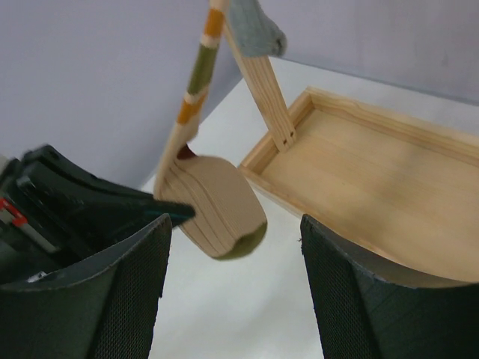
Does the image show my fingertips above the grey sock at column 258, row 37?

No.

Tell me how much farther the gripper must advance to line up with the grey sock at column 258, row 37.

About 24.2 centimeters, forward only.

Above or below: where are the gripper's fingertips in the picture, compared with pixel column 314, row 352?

The gripper's fingertips appear above pixel column 314, row 352 in the picture.

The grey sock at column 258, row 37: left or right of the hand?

The answer is right.

